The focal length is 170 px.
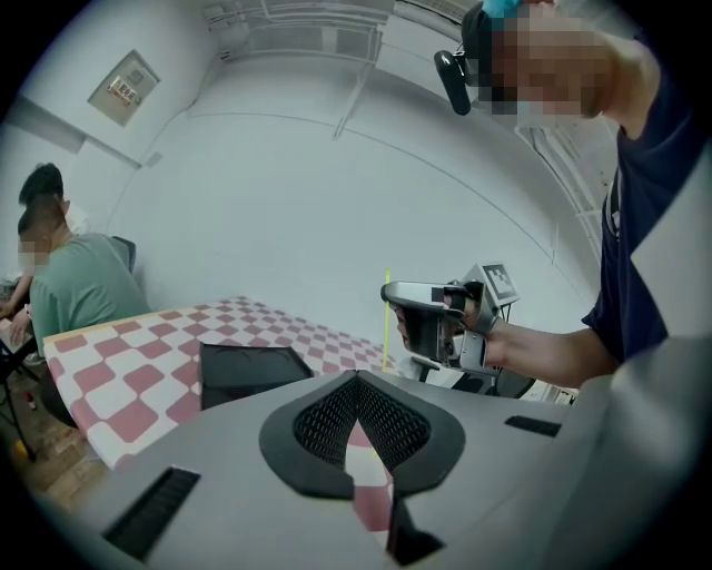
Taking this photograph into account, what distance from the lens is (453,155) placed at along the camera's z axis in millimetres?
1076

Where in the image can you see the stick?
(387,314)

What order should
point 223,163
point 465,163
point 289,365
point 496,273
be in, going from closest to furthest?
point 496,273
point 289,365
point 223,163
point 465,163

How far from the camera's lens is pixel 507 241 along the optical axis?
3.806ft

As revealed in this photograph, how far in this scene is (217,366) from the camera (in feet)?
0.880

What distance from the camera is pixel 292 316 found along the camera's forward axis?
98.4cm

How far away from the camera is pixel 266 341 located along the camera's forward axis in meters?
0.586

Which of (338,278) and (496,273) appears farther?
(338,278)

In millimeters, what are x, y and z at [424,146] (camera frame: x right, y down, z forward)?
(548, -1107, 1050)

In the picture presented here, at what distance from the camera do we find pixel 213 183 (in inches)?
36.00

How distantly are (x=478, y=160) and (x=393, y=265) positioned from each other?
1326 mm

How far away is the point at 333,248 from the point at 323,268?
0.459ft

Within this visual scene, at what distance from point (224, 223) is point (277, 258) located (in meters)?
0.492

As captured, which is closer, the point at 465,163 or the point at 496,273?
the point at 496,273

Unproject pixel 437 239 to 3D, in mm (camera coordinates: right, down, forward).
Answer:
(579, -323, 1089)

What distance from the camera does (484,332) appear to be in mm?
169

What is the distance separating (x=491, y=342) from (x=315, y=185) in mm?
1184

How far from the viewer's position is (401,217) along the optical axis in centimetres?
105.6
